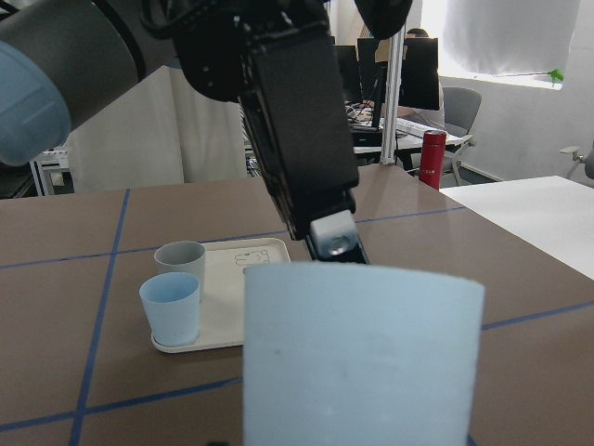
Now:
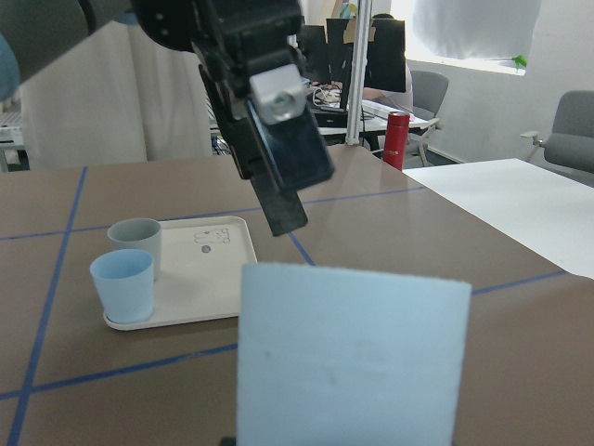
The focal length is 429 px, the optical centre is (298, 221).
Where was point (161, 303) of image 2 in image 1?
[206, 326]
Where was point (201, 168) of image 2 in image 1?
[239, 190]
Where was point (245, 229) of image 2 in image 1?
[284, 250]
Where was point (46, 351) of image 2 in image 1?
[98, 373]
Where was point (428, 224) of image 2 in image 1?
[470, 246]
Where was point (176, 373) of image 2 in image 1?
[223, 398]
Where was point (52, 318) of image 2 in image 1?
[102, 339]
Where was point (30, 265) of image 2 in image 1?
[79, 286]
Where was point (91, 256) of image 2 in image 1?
[138, 279]
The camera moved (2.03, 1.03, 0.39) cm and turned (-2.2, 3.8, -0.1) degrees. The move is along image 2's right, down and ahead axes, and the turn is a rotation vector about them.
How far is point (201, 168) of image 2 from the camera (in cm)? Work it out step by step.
Same point in image 1: (239, 190)
Lens distortion: small
Without the rotation = (239, 190) rotated by (2.2, -3.8, 0.1) degrees = (210, 173)
Parallax in x = 210 - 201 = 9 px, too small to triangulate
Depth by eye: about 115.4 cm
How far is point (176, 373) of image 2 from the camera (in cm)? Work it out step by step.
Same point in image 1: (223, 398)
Lens distortion: small
Without the rotation = (223, 398) rotated by (2.2, -3.8, 0.1) degrees = (194, 381)
Parallax in x = 194 - 176 = 18 px
Pixels from centre = 194 - 298 = -104 px
Depth = (focal length * move right - pixels from centre * move ahead) / parallax = (429 * 2.03 - (-104) * 0.39) / 18 = (870.87 - (-40.56)) / 18 = 911.43 / 18 = 50.6 cm
